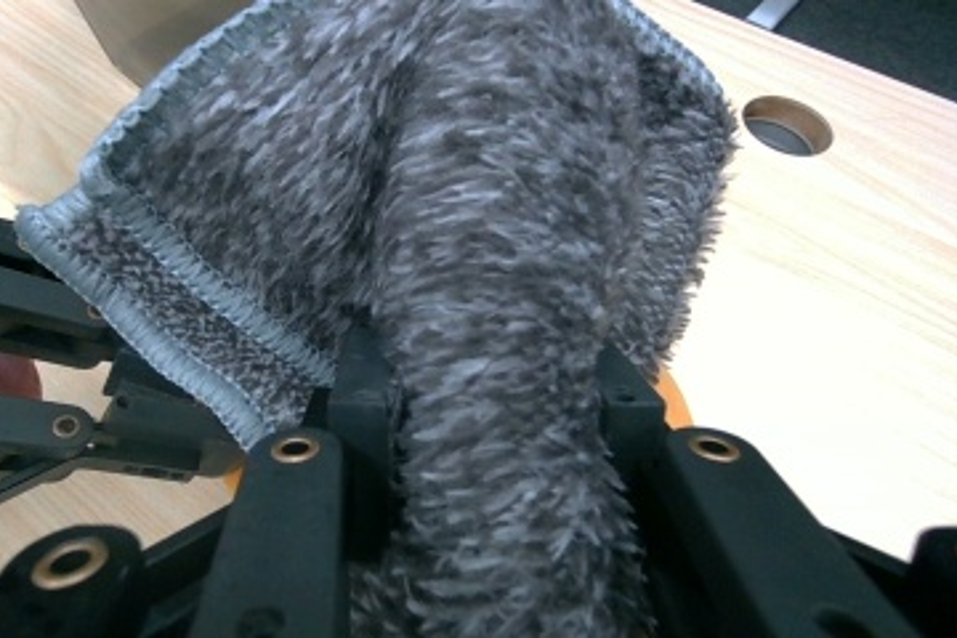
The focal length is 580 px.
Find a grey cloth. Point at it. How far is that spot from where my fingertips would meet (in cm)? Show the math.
Where the fingertips would meet: pixel (464, 352), depth ≈ 11.2 cm
Grey cloth: pixel (493, 200), depth ≈ 8.0 cm
Ahead = object depth − fingertip depth = 8.0 − 11.2 = -3.2 cm
Right of the fingertips ≈ 0.1 cm
Down from the fingertips ≈ -2.3 cm
Straight-line distance = √(ahead² + right² + down²) = √((-3.2)² + 0.1² + (-2.3)²) = 3.9 cm
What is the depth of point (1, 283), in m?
0.130
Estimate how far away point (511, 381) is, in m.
0.074
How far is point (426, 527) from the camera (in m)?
0.071
